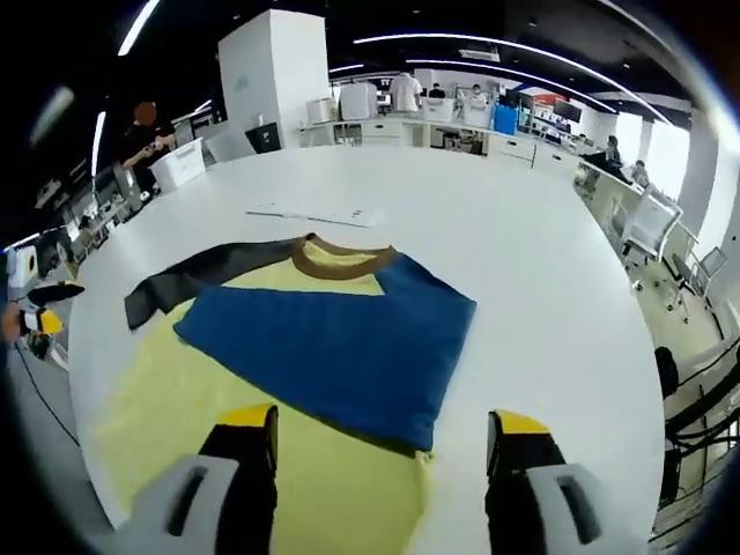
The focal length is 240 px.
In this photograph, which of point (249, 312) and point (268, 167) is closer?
point (249, 312)

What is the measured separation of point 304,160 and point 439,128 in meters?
3.743

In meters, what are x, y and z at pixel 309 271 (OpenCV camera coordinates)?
(-0.084, -0.031, 0.279)

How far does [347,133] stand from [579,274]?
3.510 m

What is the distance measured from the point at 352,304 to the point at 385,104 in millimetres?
5186

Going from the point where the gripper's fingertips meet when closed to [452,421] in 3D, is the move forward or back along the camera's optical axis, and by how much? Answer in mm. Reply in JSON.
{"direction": "forward", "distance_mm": 31}

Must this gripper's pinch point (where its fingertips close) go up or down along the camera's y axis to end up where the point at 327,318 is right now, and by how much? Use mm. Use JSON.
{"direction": "up", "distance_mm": 35}

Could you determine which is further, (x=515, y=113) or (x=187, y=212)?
(x=515, y=113)

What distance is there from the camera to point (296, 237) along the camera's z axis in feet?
1.115

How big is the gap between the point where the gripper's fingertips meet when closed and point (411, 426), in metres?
0.039

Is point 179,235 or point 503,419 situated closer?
point 503,419

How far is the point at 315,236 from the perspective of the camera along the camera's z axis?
1.072 ft

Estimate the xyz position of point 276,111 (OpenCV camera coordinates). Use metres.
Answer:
(-1.090, -1.964, 1.838)

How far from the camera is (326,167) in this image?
2.008 ft

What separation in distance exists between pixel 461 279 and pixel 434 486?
0.211 meters

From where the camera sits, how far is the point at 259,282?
0.271 m

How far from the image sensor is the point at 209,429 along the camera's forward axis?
14.9 centimetres

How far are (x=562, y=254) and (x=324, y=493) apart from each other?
41.7 centimetres

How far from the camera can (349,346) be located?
20.3cm

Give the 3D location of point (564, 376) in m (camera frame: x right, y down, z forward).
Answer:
(0.172, 0.074, 0.170)

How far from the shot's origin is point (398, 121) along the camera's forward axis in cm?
172.7

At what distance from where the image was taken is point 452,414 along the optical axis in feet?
0.534

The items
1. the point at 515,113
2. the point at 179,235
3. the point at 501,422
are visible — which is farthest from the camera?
the point at 515,113

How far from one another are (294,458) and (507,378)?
0.592ft

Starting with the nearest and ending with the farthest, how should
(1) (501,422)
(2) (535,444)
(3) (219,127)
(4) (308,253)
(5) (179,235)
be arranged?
(2) (535,444) < (1) (501,422) < (4) (308,253) < (5) (179,235) < (3) (219,127)

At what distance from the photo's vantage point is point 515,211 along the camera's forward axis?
0.392 metres

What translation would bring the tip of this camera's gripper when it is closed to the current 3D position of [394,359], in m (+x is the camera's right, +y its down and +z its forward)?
(0.001, -0.005, 0.064)
